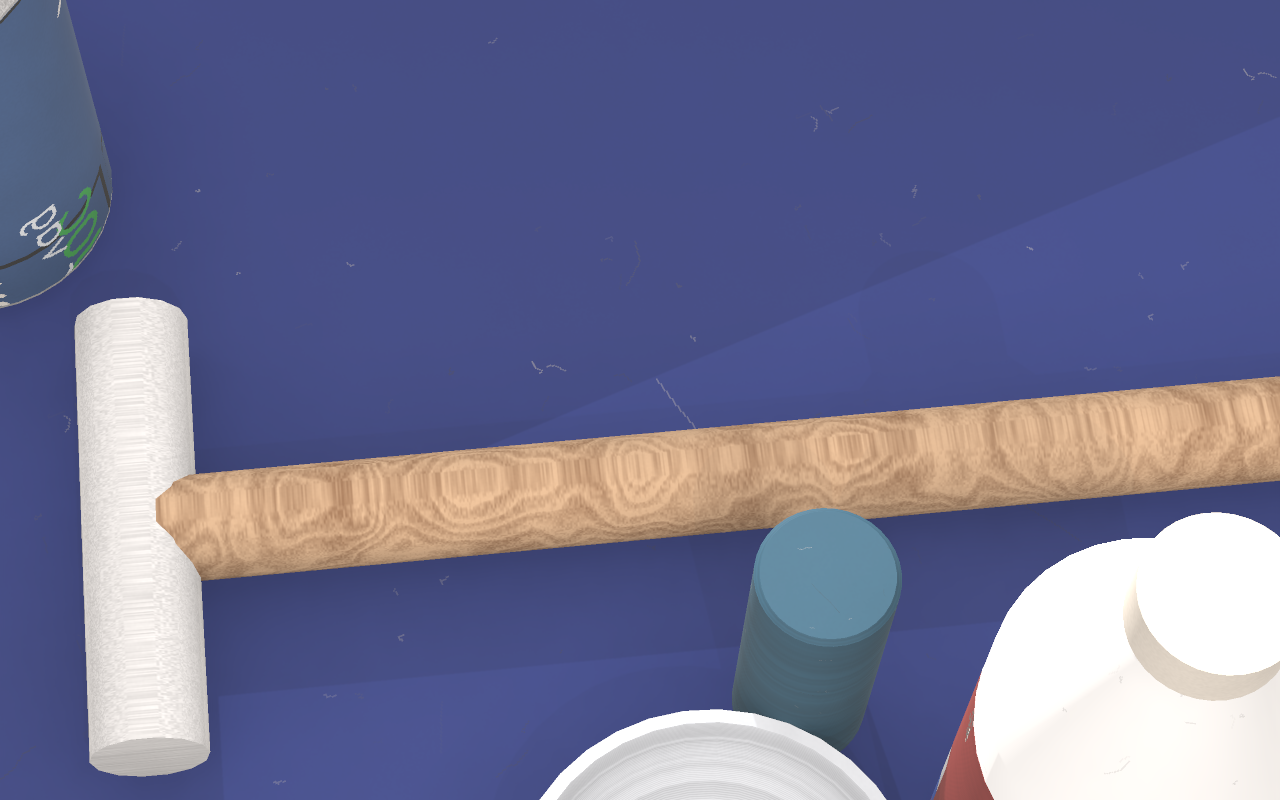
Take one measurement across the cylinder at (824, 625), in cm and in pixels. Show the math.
True size ≈ 3.0 cm
Endpoints: (748, 602), (885, 644)
Size in pixels = sqrt((885 - 748)^2 + (644 - 602)^2) = 143 px
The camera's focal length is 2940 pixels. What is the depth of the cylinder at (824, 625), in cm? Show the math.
Depth = focal length * true size / size in pixels = 2940 * 3.0 / 143 = 61.7 cm
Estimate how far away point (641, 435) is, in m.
0.693
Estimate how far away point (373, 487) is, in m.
0.679
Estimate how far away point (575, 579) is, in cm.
69.8
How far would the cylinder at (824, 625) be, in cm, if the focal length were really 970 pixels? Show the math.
Depth = focal length * true size / size in pixels = 970 * 3.0 / 143 = 20.3 cm
